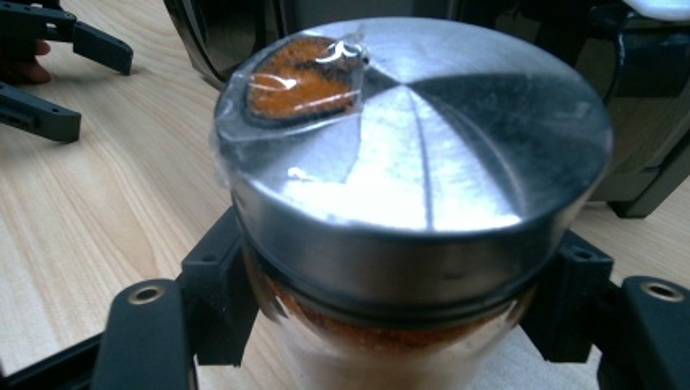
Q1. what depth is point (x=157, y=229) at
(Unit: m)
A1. 0.157 meters.

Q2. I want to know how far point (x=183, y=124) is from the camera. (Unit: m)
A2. 0.219 meters.

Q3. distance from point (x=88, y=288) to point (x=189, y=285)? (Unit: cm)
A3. 10.4 centimeters.

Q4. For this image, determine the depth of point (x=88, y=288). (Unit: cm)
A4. 13.7 centimeters.

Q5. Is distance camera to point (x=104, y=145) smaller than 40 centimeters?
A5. Yep.

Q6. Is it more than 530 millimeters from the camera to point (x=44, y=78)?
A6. Nope.

